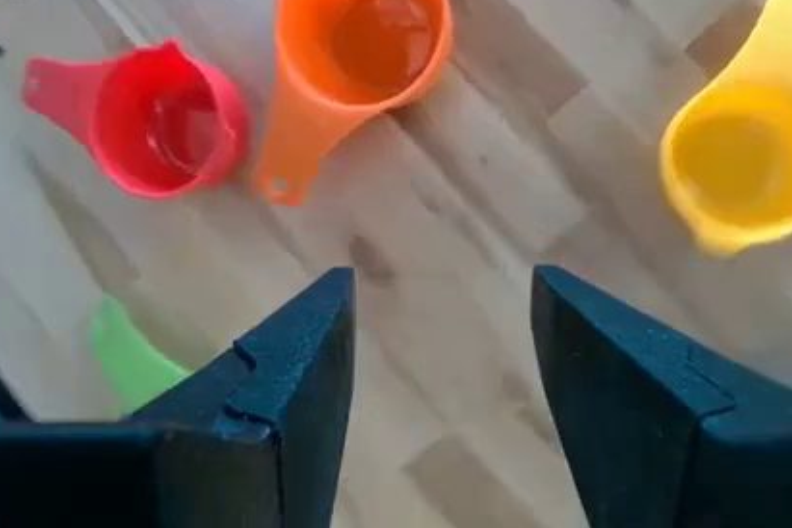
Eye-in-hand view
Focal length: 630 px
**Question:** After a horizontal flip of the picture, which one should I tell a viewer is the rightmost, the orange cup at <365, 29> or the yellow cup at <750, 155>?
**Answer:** the orange cup

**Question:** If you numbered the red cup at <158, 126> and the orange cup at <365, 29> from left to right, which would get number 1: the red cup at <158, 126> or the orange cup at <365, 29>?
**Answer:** the red cup

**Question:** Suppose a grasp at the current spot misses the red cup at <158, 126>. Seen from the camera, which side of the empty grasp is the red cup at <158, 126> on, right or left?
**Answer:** left

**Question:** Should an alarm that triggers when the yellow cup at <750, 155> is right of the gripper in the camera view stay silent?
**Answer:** no

